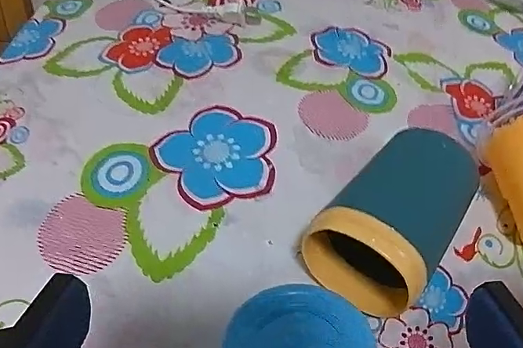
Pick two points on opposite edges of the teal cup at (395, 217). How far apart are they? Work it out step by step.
Real size ~ 6.2 cm
Edges: (346, 185), (445, 250)
Size in the image = sqrt((445 - 346)**2 + (250 - 185)**2) = 118 px
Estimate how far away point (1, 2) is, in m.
0.668
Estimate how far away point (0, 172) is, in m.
0.296
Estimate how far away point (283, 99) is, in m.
0.372
